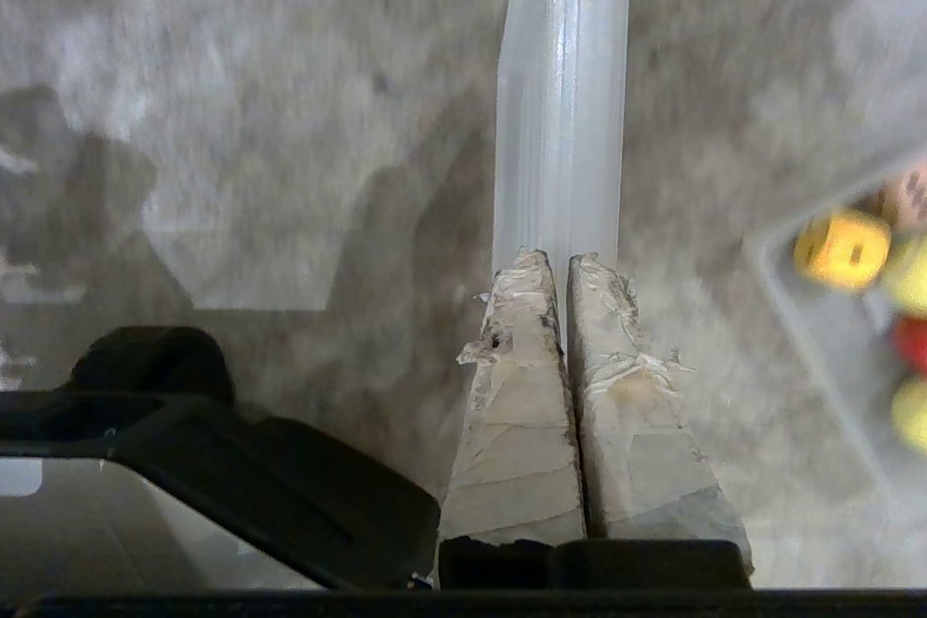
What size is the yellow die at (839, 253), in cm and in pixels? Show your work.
Actual size ≈ 6.0 cm
Edges: (828, 287), (854, 210)
Apparent size = sqrt((854 - 828)^2 + (287 - 210)^2) = 81 px
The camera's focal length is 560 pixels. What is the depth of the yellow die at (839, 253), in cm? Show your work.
Depth = focal length * actual size / apparent size = 560 * 6.0 / 81 = 41.5 cm
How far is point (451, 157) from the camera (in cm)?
46.5
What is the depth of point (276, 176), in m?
0.478
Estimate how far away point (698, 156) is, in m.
0.451
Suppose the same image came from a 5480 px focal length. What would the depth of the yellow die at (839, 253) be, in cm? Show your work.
Depth = focal length * actual size / apparent size = 5480 * 6.0 / 81 = 405.9 cm
